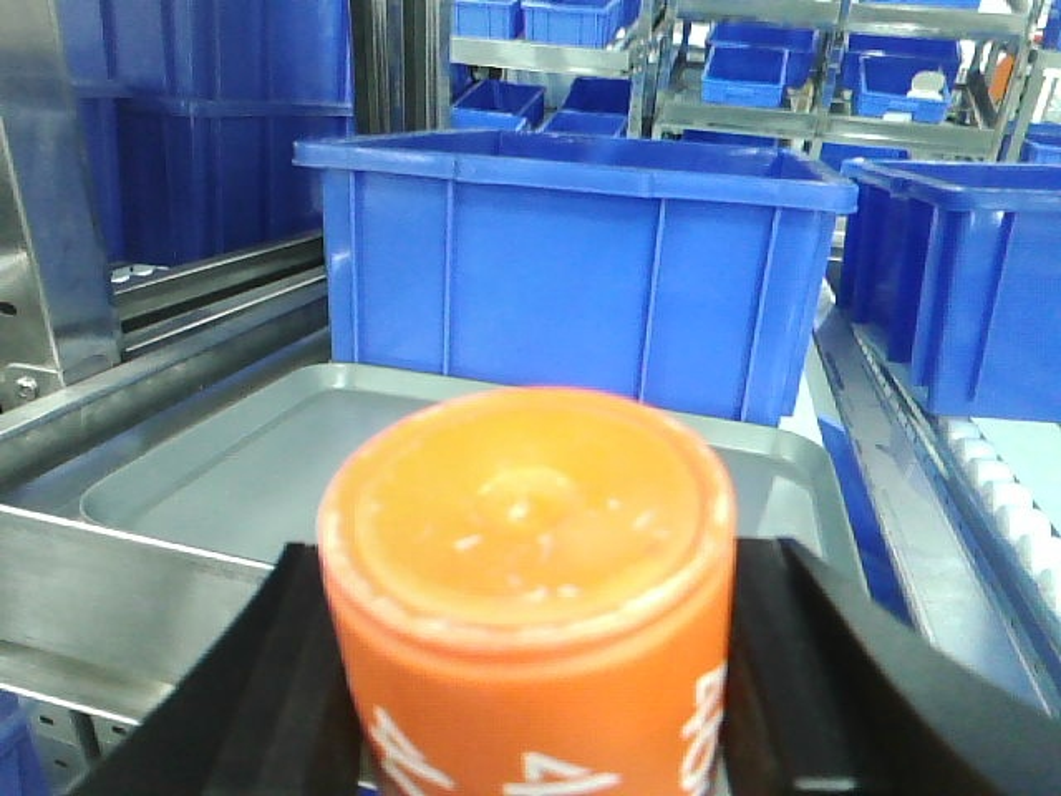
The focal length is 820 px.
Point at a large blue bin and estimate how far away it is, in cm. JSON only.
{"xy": [564, 264], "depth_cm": 53.1}
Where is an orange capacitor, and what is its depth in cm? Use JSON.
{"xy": [526, 531], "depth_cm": 8.5}
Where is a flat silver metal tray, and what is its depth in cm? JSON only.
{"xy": [201, 465], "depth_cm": 44.7}
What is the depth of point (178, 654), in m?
0.338
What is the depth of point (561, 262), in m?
0.531
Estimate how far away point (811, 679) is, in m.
0.093
